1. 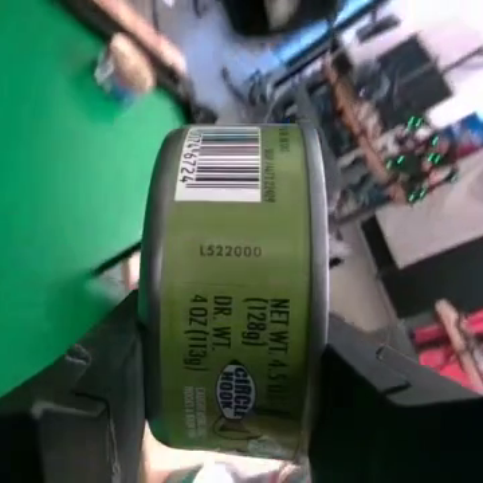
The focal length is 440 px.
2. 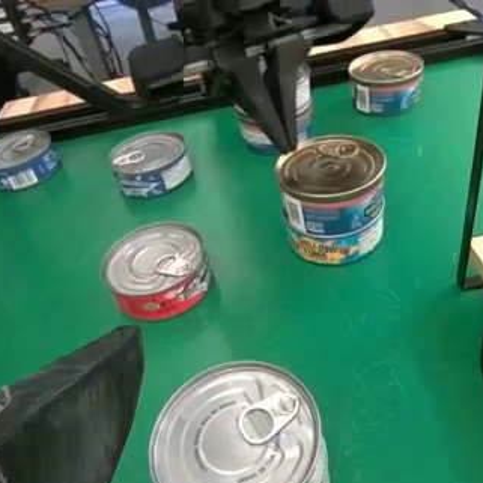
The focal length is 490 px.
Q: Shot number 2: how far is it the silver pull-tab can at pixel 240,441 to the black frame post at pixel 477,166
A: My estimate is 20.7 centimetres.
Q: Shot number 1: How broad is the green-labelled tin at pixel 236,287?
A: It's about 3.4 centimetres across.
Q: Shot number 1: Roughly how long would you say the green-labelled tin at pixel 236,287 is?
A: around 6.9 centimetres
